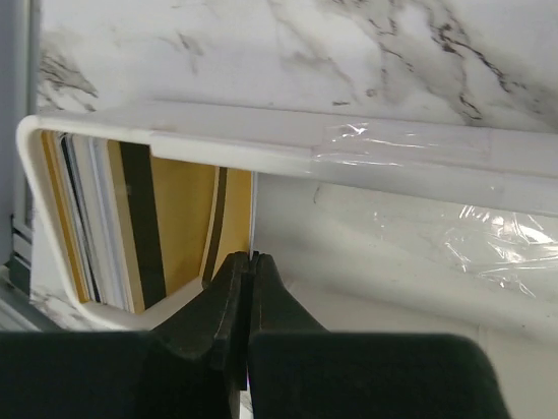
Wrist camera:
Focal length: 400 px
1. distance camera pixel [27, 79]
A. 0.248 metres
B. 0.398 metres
A. 0.248 metres
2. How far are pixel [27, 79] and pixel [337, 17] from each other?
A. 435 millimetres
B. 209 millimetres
B. 209 millimetres
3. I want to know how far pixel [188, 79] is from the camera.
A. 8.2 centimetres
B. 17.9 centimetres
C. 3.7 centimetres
B. 17.9 centimetres
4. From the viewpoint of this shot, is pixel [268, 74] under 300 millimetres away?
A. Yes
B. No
A. Yes
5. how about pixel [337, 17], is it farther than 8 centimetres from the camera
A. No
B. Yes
B. Yes
